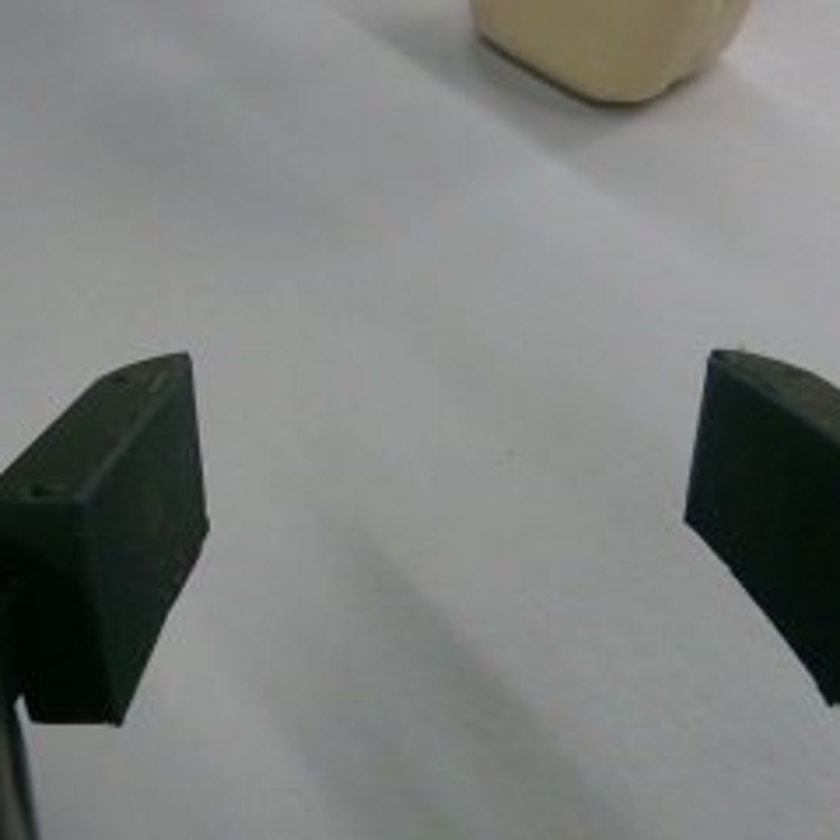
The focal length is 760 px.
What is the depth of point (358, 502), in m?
0.168
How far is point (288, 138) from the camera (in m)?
0.244
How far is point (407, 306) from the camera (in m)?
0.205
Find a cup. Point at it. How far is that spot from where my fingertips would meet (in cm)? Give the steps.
Where the fingertips would meet: pixel (454, 464), depth ≈ 11.2 cm
Cup: pixel (607, 40), depth ≈ 24.5 cm
Forward = object depth − fingertip depth = 24.5 − 11.2 = 13.3 cm
Right of the fingertips ≈ 6.0 cm
Down from the fingertips ≈ -12.9 cm
Total distance = √(forward² + right² + down²) = √(13.3² + 6.0² + (-12.9)²) = 19.5 cm
